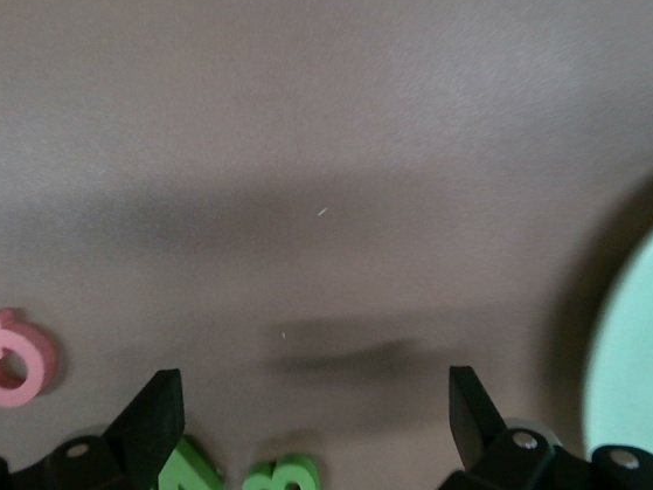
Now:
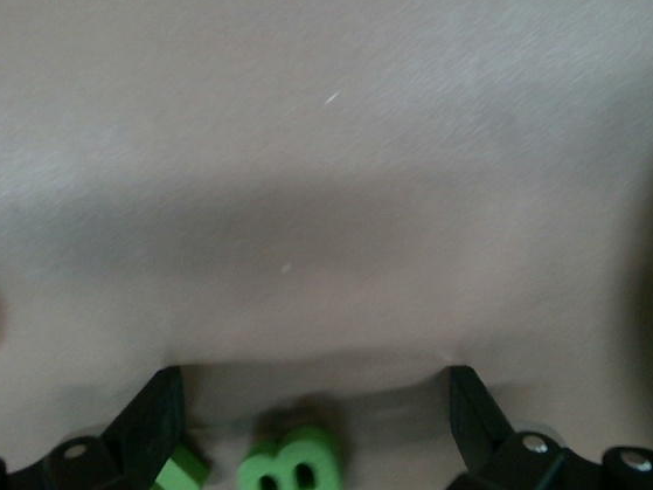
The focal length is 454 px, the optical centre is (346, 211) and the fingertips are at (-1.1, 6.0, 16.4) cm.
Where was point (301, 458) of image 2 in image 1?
[290, 479]
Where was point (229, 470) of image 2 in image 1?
[237, 485]
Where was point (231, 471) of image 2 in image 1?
[239, 486]
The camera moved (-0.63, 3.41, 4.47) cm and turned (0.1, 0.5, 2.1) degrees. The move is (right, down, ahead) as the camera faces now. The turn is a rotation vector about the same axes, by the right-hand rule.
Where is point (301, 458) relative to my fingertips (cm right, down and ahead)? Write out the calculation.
Same point in image 1: (290, 479)
Lens distortion: small, but the point shifts too little to triangulate reliably
Depth by eye ~ 13.7 cm
Right of the camera = (x - centre x) * depth / focal length = (301 - 346) * 13.7 / 454 = -1.4 cm
Down from the camera = (y - centre y) * depth / focal length = (458 - 211) * 13.7 / 454 = 7.5 cm
From the fingertips = (right, down, depth) - fingertips = (-1.4, 7.5, 13.7) - (-1.1, 6.0, 16.4) = (-0.3, 1.5, -2.7) cm
Between the fingers? maybe
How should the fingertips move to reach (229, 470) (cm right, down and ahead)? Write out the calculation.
Same point in image 1: (237, 485)
Lens distortion: small
Without the rotation = (237, 485) rotated by (-0.1, -0.5, -2.1) degrees = (243, 491)
Disparity in y = 491 - 470 = 21 px
Pixels from centre = 491 - 211 = 280 px
Depth = (focal length * move down - pixels from centre * move ahead) / disparity = (454 * 3.41 - 280 * 4.47) / 21 = (1548.14 - 1251.6) / 21 = 296.54 / 21 = 14.1 cm
Right of the camera = (x - centre x) * depth / focal length = (229 - 346) * 14.1 / 454 = -3.6 cm
Down from the camera = (y - centre y) * depth / focal length = (470 - 211) * 14.1 / 454 = 8.0 cm
From the fingertips = (right, down, depth) - fingertips = (-3.6, 8.0, 14.1) - (-1.1, 6.0, 16.4) = (-2.5, 2.0, -2.3) cm
Between the fingers? no
